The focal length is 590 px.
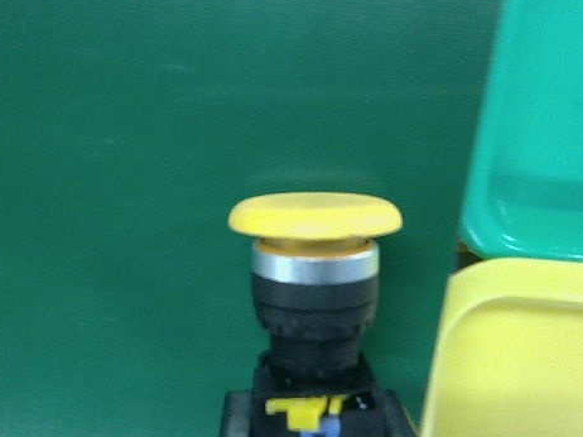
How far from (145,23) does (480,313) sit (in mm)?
172

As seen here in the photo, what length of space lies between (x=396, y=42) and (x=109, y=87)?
3.01 inches

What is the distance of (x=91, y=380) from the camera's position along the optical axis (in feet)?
0.551

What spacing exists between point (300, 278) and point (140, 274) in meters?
0.051

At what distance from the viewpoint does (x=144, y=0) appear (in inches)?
5.85

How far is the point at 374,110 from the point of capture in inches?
6.22

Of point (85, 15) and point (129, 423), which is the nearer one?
point (85, 15)

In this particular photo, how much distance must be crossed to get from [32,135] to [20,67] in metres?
0.018

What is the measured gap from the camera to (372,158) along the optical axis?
0.527ft

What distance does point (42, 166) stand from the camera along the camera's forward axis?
155mm

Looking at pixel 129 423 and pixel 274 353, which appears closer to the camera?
pixel 274 353

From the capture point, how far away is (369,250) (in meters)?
0.143

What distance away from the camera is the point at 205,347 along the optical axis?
168 millimetres

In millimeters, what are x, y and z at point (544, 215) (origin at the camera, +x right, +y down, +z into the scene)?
(98, -1, 233)

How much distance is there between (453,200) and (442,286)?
0.025m

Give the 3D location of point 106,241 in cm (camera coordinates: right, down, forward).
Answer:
(-5.1, 0.6, 16.0)

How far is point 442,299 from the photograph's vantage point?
0.169 metres

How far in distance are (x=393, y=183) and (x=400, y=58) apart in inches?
1.31

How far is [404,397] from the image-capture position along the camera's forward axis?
0.573 ft

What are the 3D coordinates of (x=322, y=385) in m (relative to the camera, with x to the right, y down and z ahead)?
(0.007, 0.040, 0.142)
